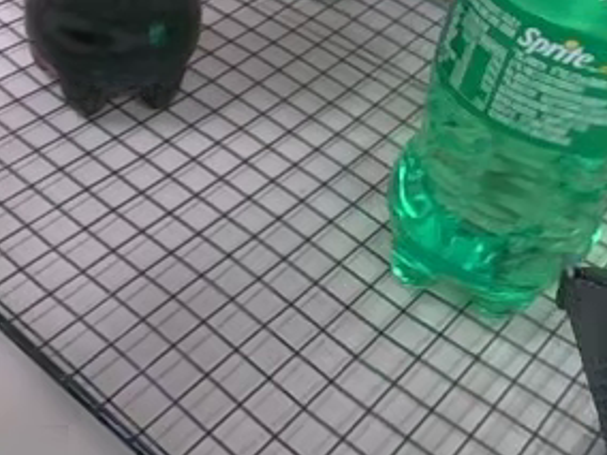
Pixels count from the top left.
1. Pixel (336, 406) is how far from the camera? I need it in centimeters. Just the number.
23.7
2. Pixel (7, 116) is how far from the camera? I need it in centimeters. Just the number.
28.6
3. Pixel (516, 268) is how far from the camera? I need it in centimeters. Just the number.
25.3
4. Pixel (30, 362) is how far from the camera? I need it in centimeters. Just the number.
22.3
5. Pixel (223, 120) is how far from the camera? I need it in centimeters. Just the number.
31.0
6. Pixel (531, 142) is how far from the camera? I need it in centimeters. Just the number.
21.8
